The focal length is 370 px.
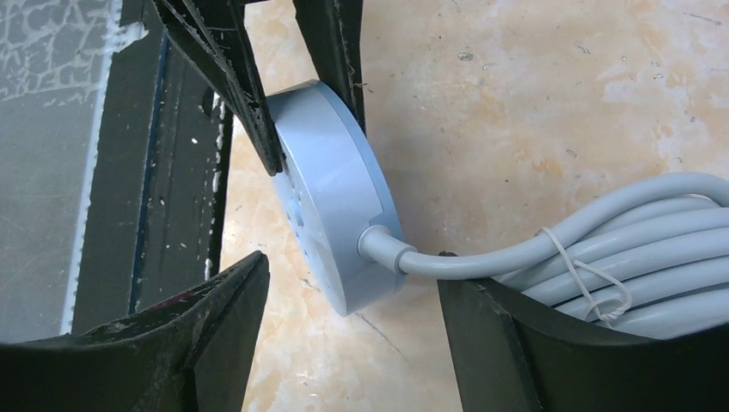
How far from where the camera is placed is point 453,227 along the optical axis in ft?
0.699

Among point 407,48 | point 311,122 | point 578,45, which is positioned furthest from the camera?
point 407,48

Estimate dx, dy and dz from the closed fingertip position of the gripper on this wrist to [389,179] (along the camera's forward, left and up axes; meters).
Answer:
(0.080, -0.019, 0.038)

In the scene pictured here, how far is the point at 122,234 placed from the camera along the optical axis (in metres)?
0.276

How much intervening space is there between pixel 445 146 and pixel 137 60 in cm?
26.2

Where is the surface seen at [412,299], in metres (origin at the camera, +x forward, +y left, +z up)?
(0.213, -0.027, -0.052)

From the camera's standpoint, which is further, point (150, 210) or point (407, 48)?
point (150, 210)

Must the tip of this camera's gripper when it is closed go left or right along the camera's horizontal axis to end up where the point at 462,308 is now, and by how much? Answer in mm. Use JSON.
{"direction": "right", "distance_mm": 33}

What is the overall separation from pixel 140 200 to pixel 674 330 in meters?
0.311

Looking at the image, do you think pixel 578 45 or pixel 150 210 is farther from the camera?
pixel 150 210

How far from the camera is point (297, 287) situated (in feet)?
0.771

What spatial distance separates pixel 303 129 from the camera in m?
0.129

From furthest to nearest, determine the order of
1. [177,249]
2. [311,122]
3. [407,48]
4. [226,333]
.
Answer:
[177,249]
[407,48]
[311,122]
[226,333]

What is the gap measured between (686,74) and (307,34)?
0.195 meters

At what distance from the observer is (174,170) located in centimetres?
27.7

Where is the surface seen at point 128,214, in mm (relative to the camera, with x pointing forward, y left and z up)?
(278, 178, -4)

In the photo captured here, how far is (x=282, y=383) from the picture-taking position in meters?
0.228

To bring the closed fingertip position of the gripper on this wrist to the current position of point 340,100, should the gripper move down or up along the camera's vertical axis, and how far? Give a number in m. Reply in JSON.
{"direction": "up", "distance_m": 0.060}

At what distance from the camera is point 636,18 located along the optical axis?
203 mm

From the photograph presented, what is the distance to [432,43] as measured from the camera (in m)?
0.236

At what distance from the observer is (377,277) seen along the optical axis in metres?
0.140

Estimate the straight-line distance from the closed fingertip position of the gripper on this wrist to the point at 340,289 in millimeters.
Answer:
14

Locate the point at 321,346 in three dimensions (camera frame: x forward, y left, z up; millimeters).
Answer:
(224, 26, -83)

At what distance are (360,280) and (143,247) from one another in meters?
0.211

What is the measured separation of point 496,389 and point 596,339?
3.2 cm

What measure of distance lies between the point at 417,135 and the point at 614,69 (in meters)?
0.112
